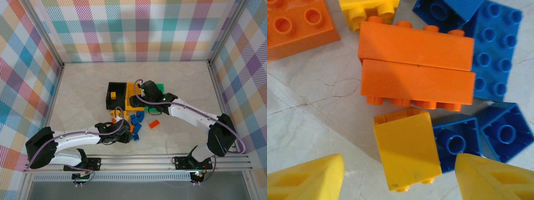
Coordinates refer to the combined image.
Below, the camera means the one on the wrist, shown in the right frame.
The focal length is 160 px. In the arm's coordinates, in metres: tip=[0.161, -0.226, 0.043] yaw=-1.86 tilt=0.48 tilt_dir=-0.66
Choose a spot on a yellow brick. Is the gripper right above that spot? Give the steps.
Yellow brick: pixel (406, 152)
Spot straight below the gripper: (399, 162)
Offset right in the picture: about 0.004 m
Offset up in the picture: about 0.007 m
Picture right, in the arm's axes = (cos(yaw), sin(yaw)) = (cos(-1.86), sin(-1.86)) = (-0.285, -0.958)
Picture up, in the arm's axes = (-sin(yaw), cos(yaw)) = (0.958, -0.285)
Move = offset right * picture right + offset up * picture up = 0.004 * (-0.285, -0.958) + 0.007 * (0.958, -0.285) = (0.006, -0.006) m
New position = tip + move = (0.161, -0.226) + (0.006, -0.006) = (0.167, -0.232) m
Length of the move = sqrt(0.006^2 + (-0.006)^2) = 0.008 m
Lined up (within 0.02 m)? 0.008 < 0.02, so yes
